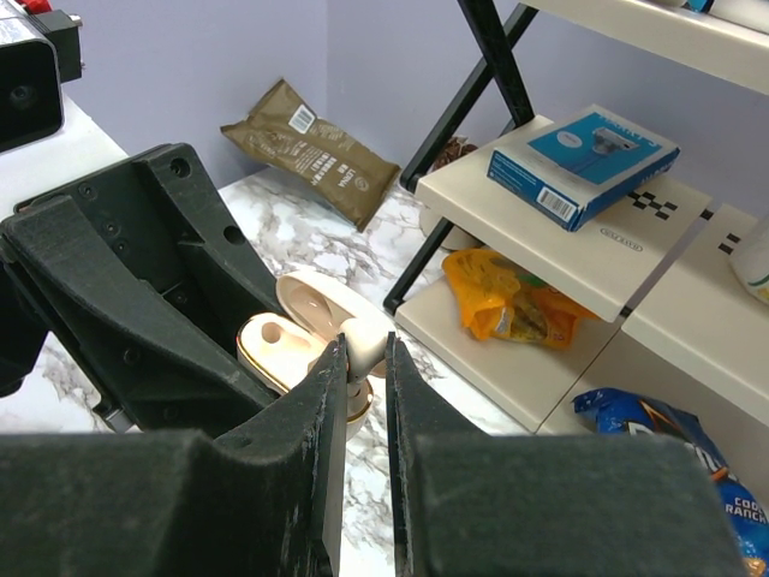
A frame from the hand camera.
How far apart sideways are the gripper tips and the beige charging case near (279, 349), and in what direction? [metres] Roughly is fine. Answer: Best guess: 0.03 m left.
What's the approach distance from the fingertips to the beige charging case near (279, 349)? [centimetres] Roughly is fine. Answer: 1 cm from the fingertips.
